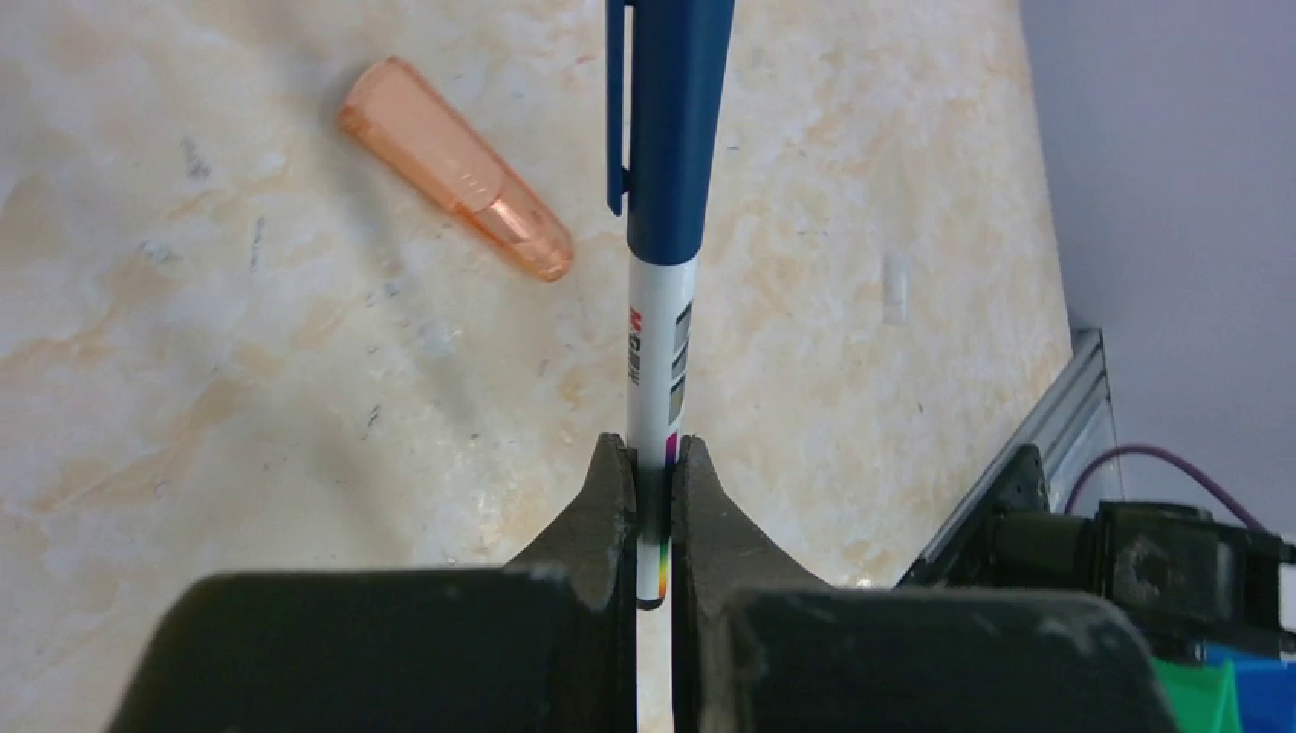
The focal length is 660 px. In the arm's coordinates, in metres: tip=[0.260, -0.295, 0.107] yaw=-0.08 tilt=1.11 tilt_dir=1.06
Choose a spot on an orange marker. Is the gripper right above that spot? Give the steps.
Orange marker: at (398, 115)
Spot straight below the gripper: (479, 442)
Error right in the image ≈ -0.037 m
Error up in the image ≈ 0.094 m
Image right, in the arm's axes = (cos(yaw), sin(yaw)) = (cos(-0.08), sin(-0.08)) = (0.997, -0.080)
Image up, in the arm's axes = (-sin(yaw), cos(yaw)) = (0.080, 0.997)
Move = error right * image right + error up * image up = -0.037 * (0.997, -0.080) + 0.094 * (0.080, 0.997) = (-0.029, 0.097) m
Target = tip + move = (0.260, -0.295) + (-0.029, 0.097) = (0.231, -0.198) m
Distance to move = sqrt((-0.029)^2 + 0.097^2) = 0.101 m
Lined up (within 0.02 m)? 0.101 >= 0.02, so no
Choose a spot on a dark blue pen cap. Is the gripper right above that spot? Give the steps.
Dark blue pen cap: at (677, 156)
Spot straight below the gripper: (479, 442)
Error right in the image ≈ -0.042 m, ignoring height (the point only appears right of the landing spot because of the viewpoint)
Error up in the image ≈ 0.041 m
Image right, in the arm's axes = (cos(yaw), sin(yaw)) = (cos(-0.08), sin(-0.08)) = (0.997, -0.080)
Image up, in the arm's axes = (-sin(yaw), cos(yaw)) = (0.080, 0.997)
Move = error right * image right + error up * image up = -0.042 * (0.997, -0.080) + 0.041 * (0.080, 0.997) = (-0.039, 0.044) m
Target = tip + move = (0.260, -0.295) + (-0.039, 0.044) = (0.221, -0.251) m
Distance to move = sqrt((-0.039)^2 + 0.044^2) = 0.059 m
Lined up (within 0.02 m)? 0.059 >= 0.02, so no
